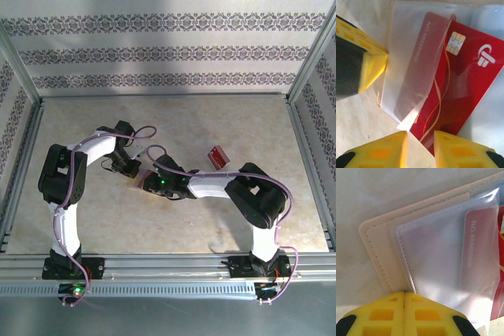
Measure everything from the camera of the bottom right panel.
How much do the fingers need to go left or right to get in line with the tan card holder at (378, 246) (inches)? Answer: Left by 0.5 in
